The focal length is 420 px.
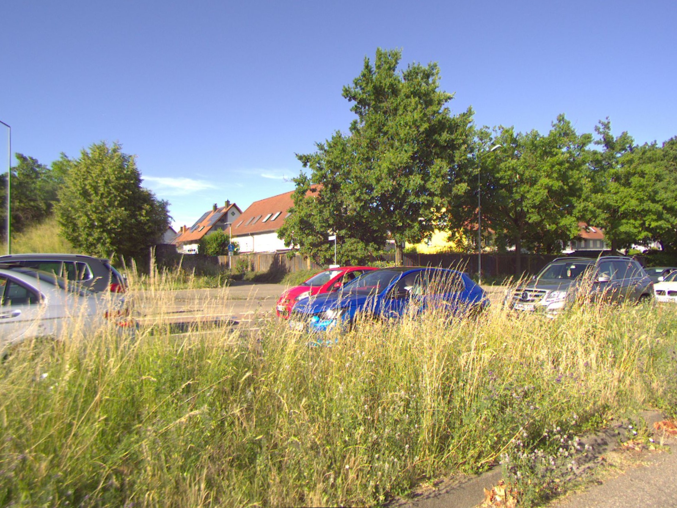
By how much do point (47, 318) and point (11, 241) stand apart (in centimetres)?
2888

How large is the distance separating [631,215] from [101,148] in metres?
44.5

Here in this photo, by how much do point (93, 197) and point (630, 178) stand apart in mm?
36715

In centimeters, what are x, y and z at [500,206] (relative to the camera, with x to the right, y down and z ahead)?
(1215, -344, 3161)

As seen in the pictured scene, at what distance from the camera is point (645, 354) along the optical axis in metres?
5.04

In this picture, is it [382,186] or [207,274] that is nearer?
[382,186]

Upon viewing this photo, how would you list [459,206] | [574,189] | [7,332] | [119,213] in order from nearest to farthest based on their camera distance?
[7,332] < [119,213] < [574,189] < [459,206]

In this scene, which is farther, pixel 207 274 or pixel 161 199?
pixel 161 199

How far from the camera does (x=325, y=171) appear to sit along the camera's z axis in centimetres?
2519

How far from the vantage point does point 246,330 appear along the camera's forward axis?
355 inches

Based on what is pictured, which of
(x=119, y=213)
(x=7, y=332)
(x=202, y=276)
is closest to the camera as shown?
(x=7, y=332)

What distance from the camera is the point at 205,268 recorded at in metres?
25.9

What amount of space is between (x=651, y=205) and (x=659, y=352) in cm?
3501

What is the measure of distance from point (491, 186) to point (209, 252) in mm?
30344

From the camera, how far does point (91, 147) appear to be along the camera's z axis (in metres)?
22.1

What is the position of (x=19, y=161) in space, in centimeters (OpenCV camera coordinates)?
(-3451, -962, 4430)

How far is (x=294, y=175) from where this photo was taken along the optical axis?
25.2 metres

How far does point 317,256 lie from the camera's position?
27259 millimetres

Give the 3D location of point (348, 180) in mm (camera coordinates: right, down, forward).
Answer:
(572, -4289, 25263)

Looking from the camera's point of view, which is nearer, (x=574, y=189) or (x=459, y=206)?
(x=574, y=189)

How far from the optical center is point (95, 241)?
22112 millimetres

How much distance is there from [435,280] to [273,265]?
27.5 meters

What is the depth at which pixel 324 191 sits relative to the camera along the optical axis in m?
25.4
